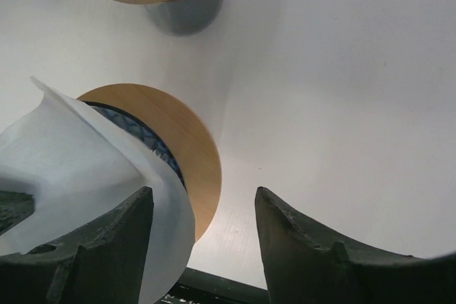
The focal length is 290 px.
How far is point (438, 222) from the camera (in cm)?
31.0
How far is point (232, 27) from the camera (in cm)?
30.2
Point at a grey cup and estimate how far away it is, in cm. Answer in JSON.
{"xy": [185, 15], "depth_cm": 30.3}
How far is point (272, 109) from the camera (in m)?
0.310
